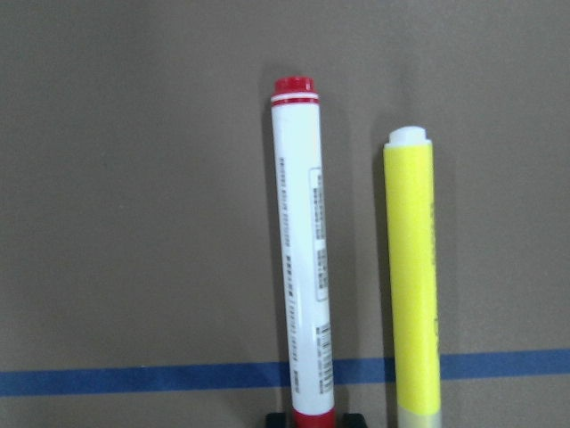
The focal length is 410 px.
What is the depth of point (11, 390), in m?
0.15
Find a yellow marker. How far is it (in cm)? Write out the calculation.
Position in the image: (408, 158)
Edge pixels: (391, 278), (436, 276)
Apparent size = √((436 − 391)² + (278 − 276)²) = 45 px
Real size ≈ 1.4 cm
Depth = focal length × real size ÷ apparent size = 410 × 1.4 ÷ 45 = 12.8 cm
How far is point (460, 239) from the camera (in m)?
0.15
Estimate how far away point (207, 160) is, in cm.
14.4
